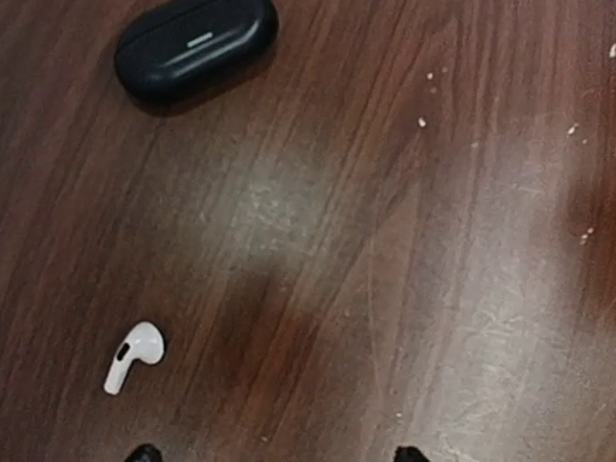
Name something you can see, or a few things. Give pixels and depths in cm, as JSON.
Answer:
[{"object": "dark wooden tabletop", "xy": [489, 224], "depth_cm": 18.7}, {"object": "closed black case", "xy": [198, 40], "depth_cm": 16.2}]

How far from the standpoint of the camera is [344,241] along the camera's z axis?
18.1cm

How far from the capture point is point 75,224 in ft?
0.568

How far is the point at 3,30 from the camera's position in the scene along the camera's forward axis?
17.9 centimetres

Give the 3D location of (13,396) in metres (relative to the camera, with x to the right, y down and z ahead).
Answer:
(-0.120, 0.069, 0.163)

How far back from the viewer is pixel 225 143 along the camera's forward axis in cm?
18.2

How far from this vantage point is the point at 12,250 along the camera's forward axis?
169mm

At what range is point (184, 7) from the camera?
0.163 meters

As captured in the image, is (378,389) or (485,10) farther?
(485,10)

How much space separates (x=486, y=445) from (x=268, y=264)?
0.390ft

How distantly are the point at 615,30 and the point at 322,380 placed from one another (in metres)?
0.232

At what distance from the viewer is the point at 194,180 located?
0.179 m

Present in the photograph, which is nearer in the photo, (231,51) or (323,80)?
(231,51)

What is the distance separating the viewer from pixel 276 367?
17.4cm

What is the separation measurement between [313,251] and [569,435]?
0.144 m

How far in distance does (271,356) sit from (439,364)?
6.6cm

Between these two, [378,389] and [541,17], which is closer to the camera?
[378,389]

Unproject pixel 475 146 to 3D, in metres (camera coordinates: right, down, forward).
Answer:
(0.071, -0.035, 0.191)
